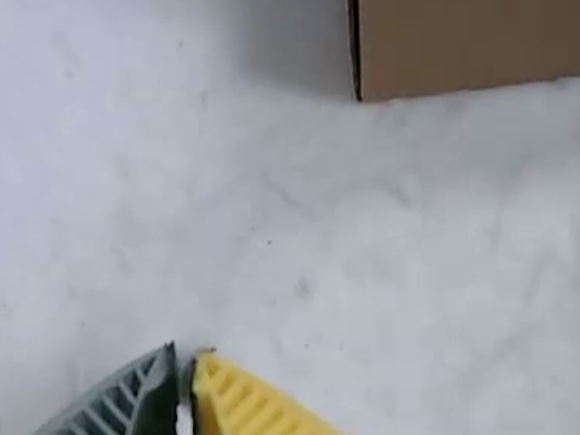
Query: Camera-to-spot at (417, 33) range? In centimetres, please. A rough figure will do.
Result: 18 centimetres
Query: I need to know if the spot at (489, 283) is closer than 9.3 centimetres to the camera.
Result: No
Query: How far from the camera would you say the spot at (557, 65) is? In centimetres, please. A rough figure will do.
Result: 20 centimetres
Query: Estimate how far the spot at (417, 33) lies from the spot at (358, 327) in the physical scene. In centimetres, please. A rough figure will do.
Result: 8 centimetres
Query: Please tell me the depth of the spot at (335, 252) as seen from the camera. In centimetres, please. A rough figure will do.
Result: 19 centimetres
